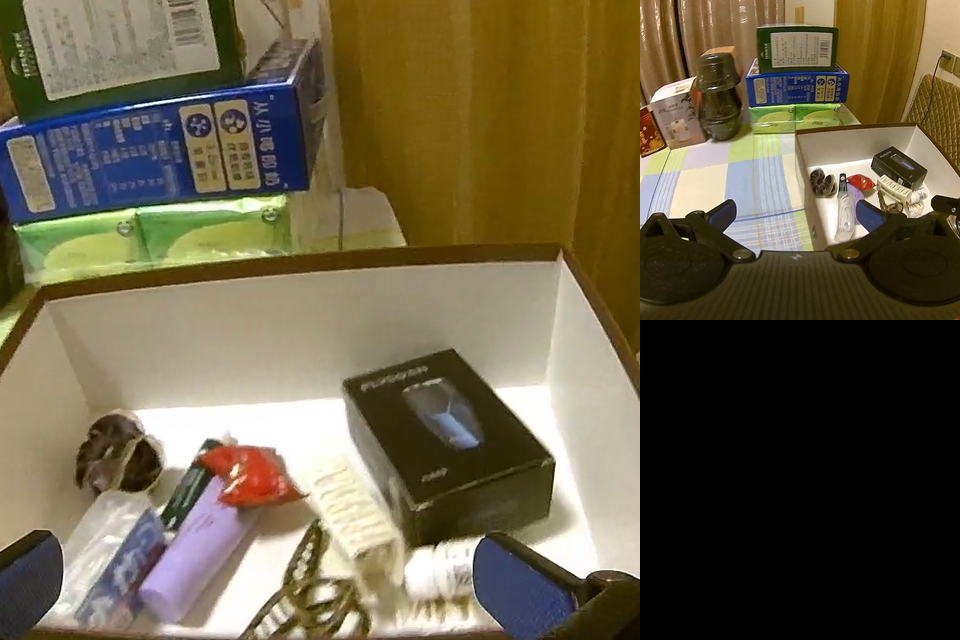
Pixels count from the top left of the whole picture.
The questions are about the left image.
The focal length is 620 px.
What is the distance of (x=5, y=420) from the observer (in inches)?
12.89

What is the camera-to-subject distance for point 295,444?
1.341ft

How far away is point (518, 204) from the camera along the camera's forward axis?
30.14 inches

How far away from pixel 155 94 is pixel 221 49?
65 mm

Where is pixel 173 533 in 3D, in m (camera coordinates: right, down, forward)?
(-0.084, 0.122, 0.340)

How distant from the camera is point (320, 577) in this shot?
31.4 cm

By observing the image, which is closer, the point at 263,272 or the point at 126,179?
the point at 263,272

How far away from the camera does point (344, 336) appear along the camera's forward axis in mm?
406

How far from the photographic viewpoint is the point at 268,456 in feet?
1.184

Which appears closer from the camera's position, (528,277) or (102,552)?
(102,552)

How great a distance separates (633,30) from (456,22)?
0.755 ft

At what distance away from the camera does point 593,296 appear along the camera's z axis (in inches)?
12.92

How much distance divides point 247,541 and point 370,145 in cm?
49.7

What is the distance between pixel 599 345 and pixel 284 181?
283mm

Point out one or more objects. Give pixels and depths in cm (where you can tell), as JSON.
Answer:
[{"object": "dark brown hair tie", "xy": [119, 461]}, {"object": "black carton", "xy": [452, 447], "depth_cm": 31.5}, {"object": "purple tube", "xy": [199, 540], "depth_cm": 32.6}, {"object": "red packet", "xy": [249, 475], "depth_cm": 34.4}, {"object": "small white bottle", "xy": [438, 565], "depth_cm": 27.1}]

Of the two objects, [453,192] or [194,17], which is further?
[453,192]

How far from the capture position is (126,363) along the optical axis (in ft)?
1.384

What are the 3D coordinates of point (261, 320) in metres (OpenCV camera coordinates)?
(-0.037, 0.000, 0.400)
